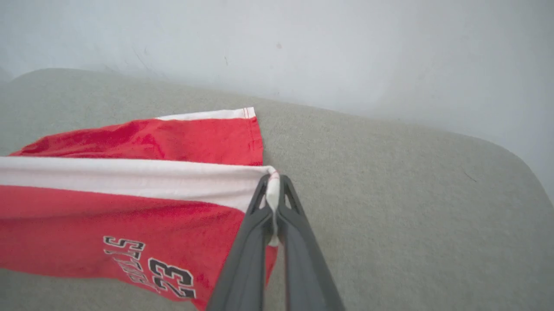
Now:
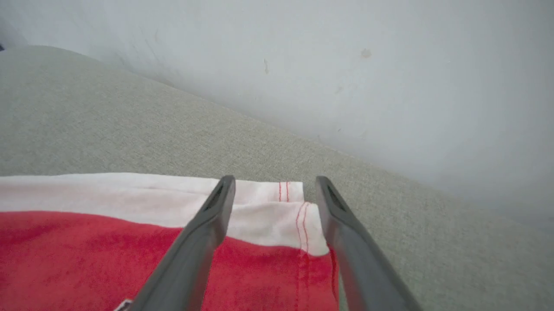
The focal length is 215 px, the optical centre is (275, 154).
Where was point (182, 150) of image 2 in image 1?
[195, 104]
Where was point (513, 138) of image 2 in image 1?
[370, 71]
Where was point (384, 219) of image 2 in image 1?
[303, 116]
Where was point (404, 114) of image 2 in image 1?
[317, 70]
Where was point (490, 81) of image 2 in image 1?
[349, 43]
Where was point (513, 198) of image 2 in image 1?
[387, 108]
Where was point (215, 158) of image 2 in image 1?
[215, 105]
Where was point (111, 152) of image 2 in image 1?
[155, 111]
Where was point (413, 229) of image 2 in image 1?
[317, 119]
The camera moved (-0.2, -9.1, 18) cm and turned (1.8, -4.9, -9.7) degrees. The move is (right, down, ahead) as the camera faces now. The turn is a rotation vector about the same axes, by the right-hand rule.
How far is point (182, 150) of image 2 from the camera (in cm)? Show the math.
Match in image 1: (195, 104)
Lens distortion: small
Without the rotation = (195, 104) rotated by (-1.8, 4.9, 9.7) degrees = (224, 101)
Disparity in y = 101 - 150 = -49 px
Pixels from centre = 101 - 154 = -53 px
Depth = (focal length * move down - pixels from centre * move ahead) / disparity = (215 * (-9.1) - (-53) * 18) / (-49) = (-1956.5 - (-954)) / (-49) = -1002.5 / (-49) = 20.5 cm
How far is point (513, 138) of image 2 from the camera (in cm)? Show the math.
Match in image 1: (370, 71)
Lens distortion: too large to triangulate
Estimated depth ~ 19.9 cm
